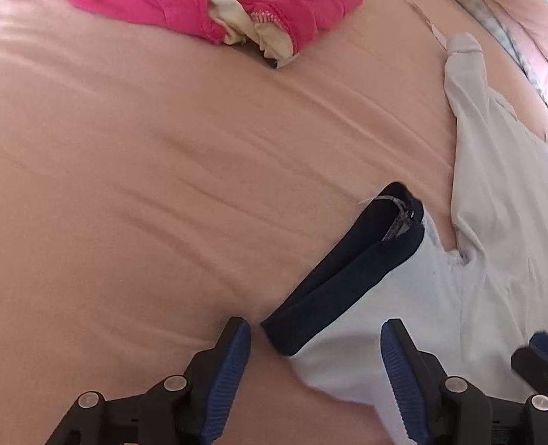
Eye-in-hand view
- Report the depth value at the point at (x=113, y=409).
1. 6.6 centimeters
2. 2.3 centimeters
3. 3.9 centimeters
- 1. 6.6 centimeters
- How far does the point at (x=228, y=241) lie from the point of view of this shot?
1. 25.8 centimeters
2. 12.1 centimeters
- 2. 12.1 centimeters
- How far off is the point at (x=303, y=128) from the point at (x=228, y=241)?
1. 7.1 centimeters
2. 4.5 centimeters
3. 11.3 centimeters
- 1. 7.1 centimeters
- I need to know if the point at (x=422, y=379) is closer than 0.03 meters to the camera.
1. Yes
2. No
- 2. No
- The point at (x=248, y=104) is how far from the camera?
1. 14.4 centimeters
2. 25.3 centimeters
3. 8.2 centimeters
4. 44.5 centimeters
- 1. 14.4 centimeters
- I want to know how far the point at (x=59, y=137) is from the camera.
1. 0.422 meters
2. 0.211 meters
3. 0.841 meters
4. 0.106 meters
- 4. 0.106 meters
